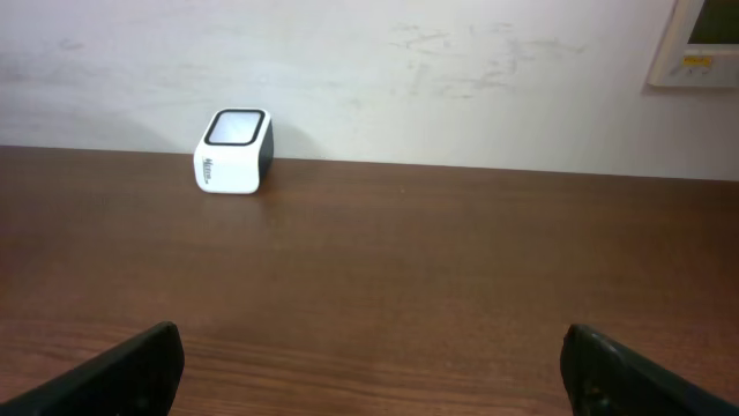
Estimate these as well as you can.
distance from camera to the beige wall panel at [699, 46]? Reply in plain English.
Roughly 48.1 cm.
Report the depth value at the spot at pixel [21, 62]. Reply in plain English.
Its depth is about 61.5 cm.
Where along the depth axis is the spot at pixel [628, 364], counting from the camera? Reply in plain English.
7.1 cm.
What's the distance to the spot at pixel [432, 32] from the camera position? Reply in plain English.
53.0 cm.
